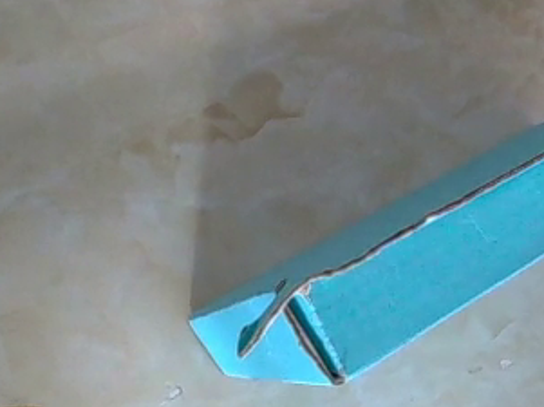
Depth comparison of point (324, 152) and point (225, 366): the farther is point (324, 152).
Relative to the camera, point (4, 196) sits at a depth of 28.7 centimeters.
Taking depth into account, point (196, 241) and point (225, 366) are 5.4 centimeters apart.
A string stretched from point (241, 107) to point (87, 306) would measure 10.8 centimeters.
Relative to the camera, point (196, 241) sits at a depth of 30.3 centimeters.
